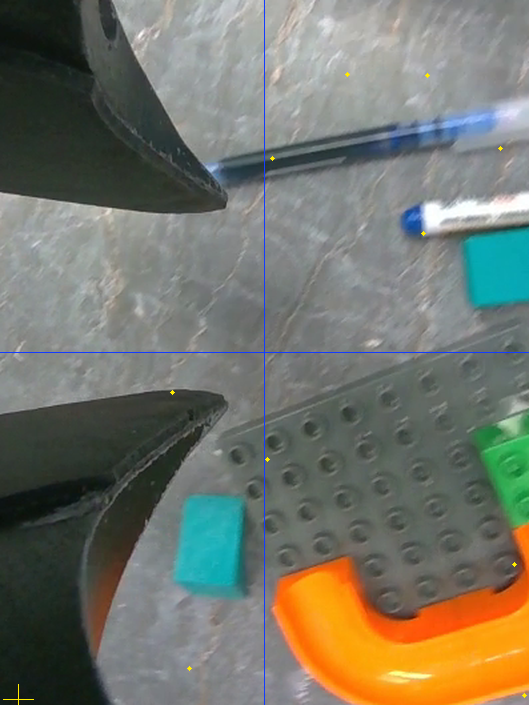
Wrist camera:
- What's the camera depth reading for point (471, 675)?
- around 0.222 m
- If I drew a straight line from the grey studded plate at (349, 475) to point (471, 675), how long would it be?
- around 0.085 m
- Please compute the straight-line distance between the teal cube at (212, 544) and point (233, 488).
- around 0.024 m
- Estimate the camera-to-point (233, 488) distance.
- around 0.250 m
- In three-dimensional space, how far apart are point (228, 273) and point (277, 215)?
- around 0.030 m
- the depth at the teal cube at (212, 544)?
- around 0.240 m
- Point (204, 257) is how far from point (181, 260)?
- around 0.009 m
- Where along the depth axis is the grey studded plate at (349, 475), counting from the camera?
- around 0.230 m
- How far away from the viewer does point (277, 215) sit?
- around 0.219 m
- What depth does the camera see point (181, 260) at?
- around 0.229 m
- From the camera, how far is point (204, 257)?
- around 0.227 m
